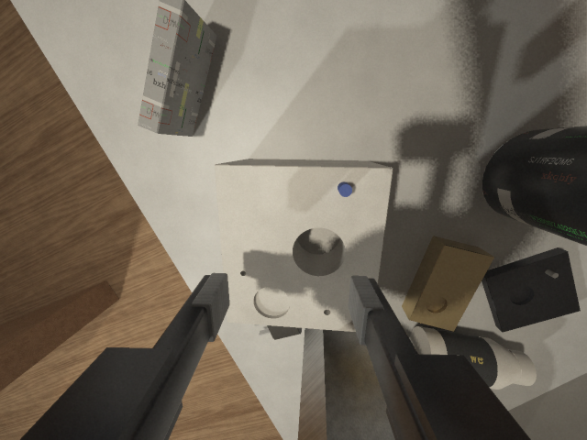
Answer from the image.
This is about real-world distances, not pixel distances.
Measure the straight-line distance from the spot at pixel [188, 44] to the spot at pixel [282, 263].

16.6 cm

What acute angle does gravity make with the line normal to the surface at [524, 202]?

90°

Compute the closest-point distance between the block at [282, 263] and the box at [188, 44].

5.5 cm

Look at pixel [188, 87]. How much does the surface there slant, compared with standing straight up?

0°

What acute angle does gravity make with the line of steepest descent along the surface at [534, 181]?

0°

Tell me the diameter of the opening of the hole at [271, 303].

2.7 cm

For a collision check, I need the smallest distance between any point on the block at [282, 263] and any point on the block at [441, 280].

5.7 cm

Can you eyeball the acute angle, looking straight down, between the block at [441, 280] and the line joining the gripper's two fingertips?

78°

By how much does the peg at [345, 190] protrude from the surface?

1.1 cm

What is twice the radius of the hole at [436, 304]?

1.9 cm

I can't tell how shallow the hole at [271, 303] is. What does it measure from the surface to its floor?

0.3 cm

